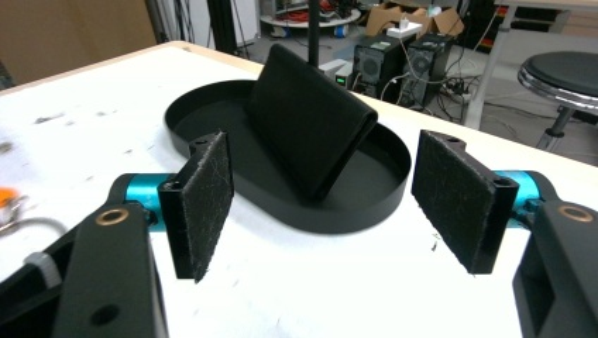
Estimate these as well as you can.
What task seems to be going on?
A gripper seems to be reaching for, or has just let go of, a dark folded item in a round tray.

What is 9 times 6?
54

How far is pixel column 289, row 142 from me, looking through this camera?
305 millimeters

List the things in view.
Gripper, black round tray, dark folded item, white table, stool, cables, electronics

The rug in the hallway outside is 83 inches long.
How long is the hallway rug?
83 inches

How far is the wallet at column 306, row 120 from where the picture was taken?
291 millimeters

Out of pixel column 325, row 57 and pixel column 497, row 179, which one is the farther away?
pixel column 325, row 57

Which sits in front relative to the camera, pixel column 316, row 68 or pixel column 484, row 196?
pixel column 484, row 196

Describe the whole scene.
An open gripper with black pads and teal parts is over a white table, facing a round black tray that holds a dark folded item. Behind the table are a stool, black electronic equipment, cardboard and lots of cables on the floor.

